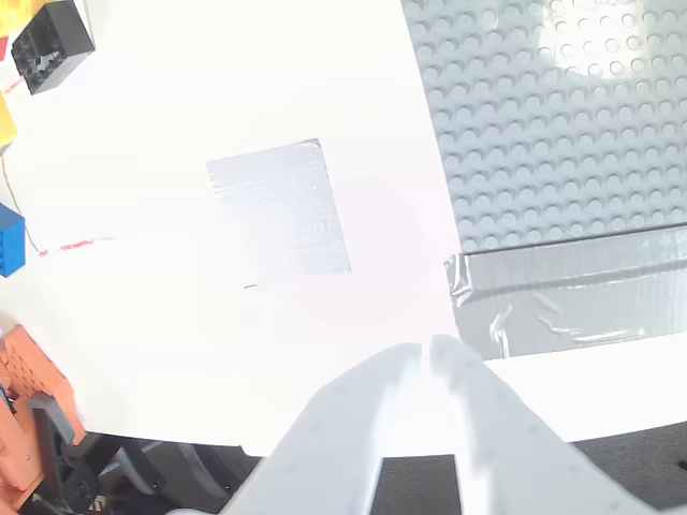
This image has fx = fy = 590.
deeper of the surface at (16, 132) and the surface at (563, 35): The surface at (16, 132).
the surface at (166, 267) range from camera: 25.5 cm.
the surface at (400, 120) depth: 20.5 cm.
